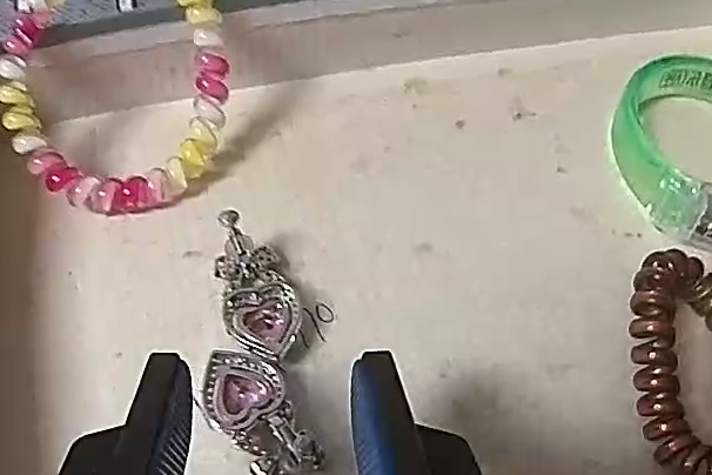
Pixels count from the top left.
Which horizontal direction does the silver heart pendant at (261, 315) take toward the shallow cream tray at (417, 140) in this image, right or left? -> right
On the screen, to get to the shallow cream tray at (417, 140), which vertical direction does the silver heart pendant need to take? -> up
